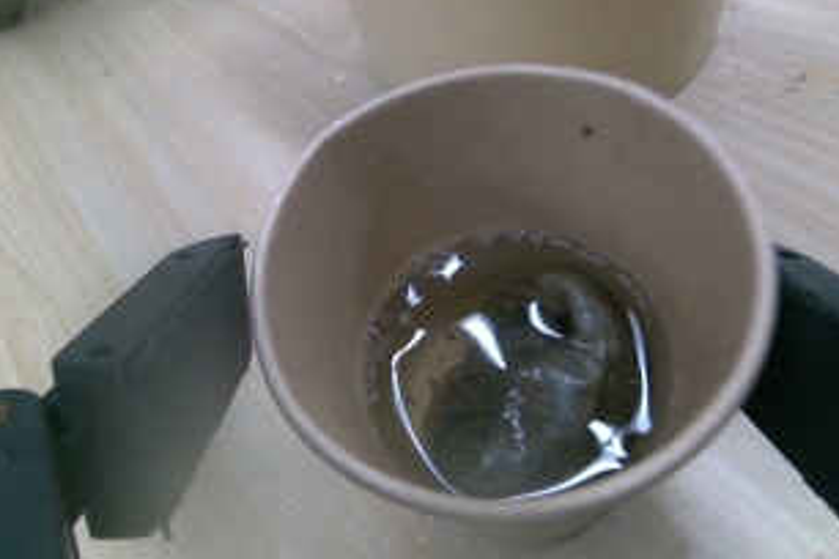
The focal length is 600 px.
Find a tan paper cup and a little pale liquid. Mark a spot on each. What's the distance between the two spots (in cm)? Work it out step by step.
Tan paper cup: at (544, 149), depth ≈ 11.6 cm
Little pale liquid: at (505, 360), depth ≈ 10.0 cm
Difference in the image plane ≈ 3.9 cm
Depth difference = 11.6 - 10.0 = 1.6 cm
Total distance = √(difference in the image plane² + depth difference²) = √(3.9² + 1.6²) = 4.2 cm
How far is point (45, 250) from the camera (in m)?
0.219
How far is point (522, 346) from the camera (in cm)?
10.0
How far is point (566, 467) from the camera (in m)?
0.107
